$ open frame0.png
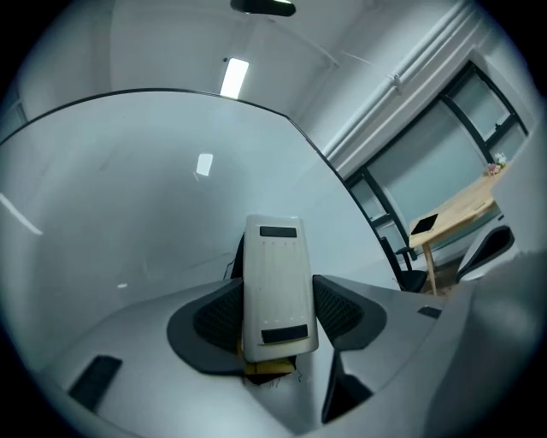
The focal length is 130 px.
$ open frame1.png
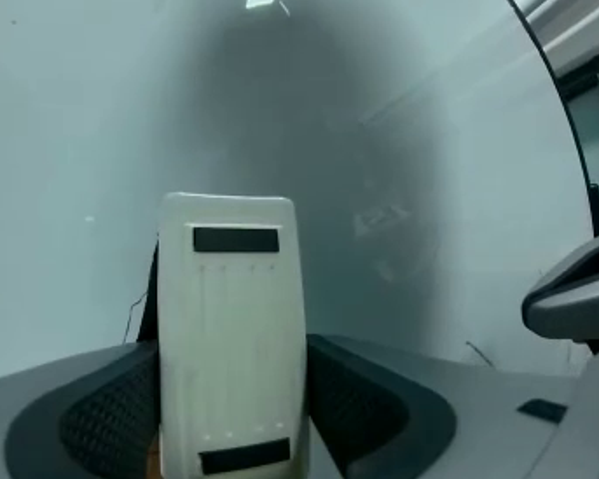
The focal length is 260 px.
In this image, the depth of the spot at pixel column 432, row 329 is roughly 0.246 m.
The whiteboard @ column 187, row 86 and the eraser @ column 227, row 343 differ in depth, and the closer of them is the eraser.
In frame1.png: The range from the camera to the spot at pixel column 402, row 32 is 0.249 m.
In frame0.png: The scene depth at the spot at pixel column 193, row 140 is 0.165 m.
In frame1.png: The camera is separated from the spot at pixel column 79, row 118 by 0.140 m.
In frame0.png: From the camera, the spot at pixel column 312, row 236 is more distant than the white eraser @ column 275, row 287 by 0.103 m.
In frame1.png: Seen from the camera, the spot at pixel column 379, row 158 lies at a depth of 0.228 m.
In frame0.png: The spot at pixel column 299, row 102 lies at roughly 1.677 m from the camera.
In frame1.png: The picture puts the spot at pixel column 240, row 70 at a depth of 0.186 m.
